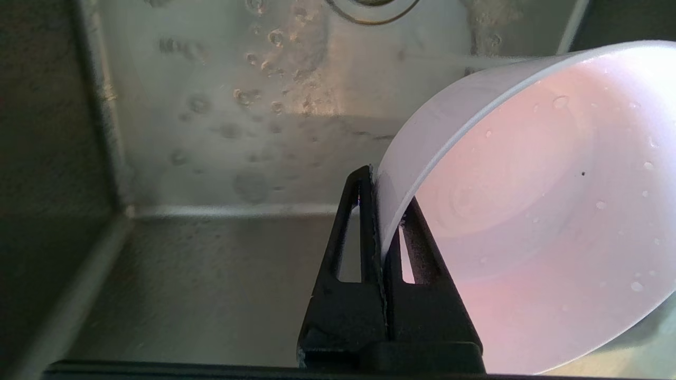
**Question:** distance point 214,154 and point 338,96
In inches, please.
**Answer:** 5.5

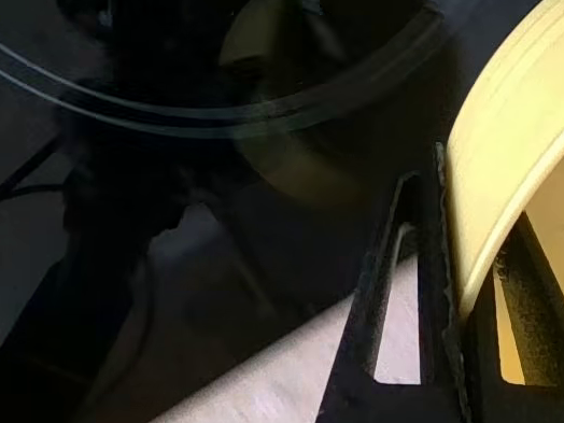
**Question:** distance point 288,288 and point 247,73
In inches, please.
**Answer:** 2.9

